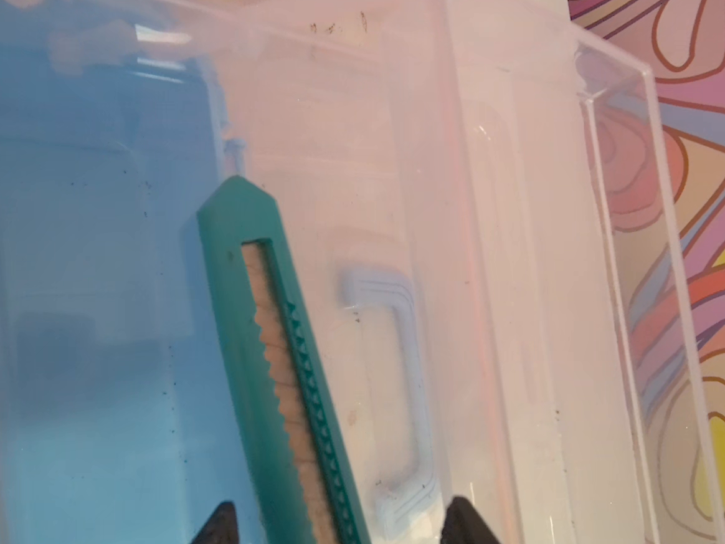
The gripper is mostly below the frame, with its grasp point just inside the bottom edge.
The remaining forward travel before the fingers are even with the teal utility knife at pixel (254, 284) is 3.9 centimetres.
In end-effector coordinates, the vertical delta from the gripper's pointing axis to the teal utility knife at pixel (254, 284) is 3.9 centimetres up.
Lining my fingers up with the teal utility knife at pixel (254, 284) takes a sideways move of 2.1 centimetres left.
